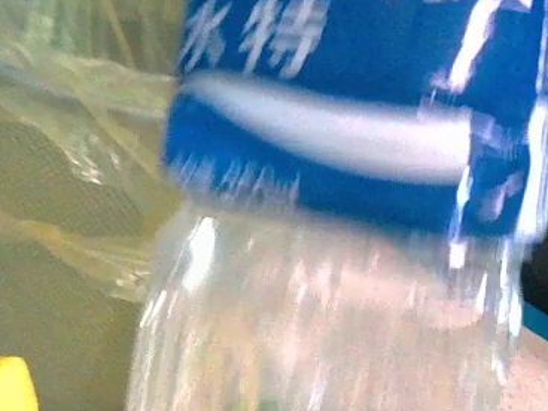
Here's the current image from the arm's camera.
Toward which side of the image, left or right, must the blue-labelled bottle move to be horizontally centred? left
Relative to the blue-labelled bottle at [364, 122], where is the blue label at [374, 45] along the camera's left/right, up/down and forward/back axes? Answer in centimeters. 0.1 right, 0.9 up, 0.0 back
